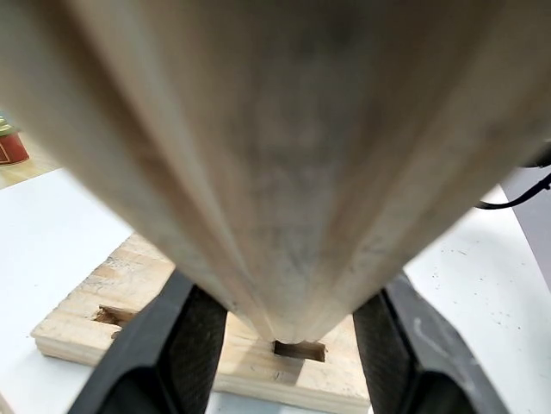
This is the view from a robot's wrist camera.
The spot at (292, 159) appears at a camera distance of 36 millimeters.
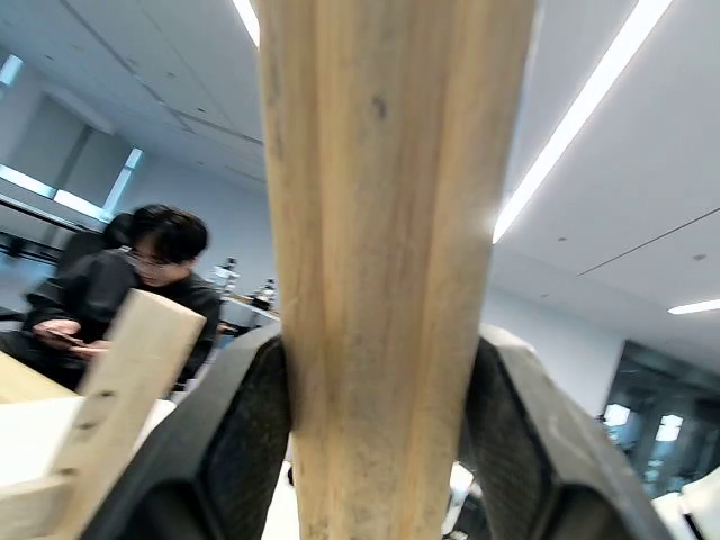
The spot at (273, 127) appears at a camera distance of 64 millimeters.
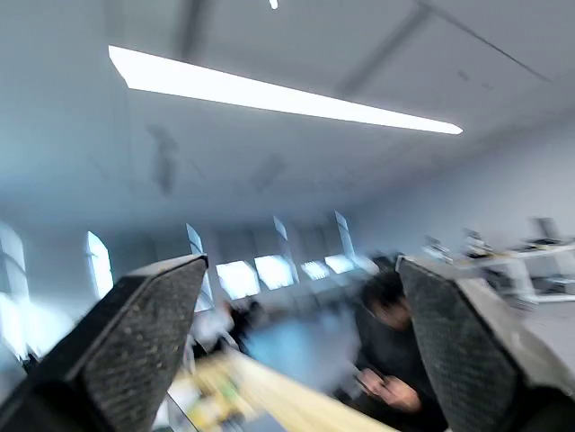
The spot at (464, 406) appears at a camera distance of 66 millimeters.
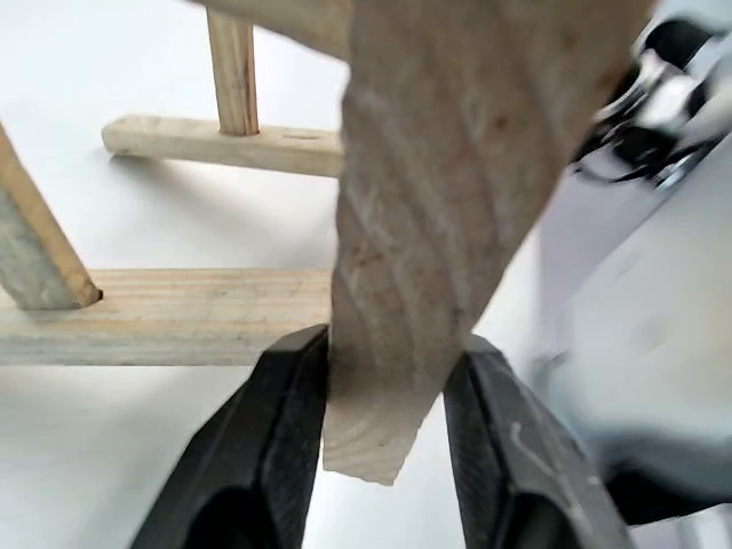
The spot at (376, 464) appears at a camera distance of 106 millimeters.
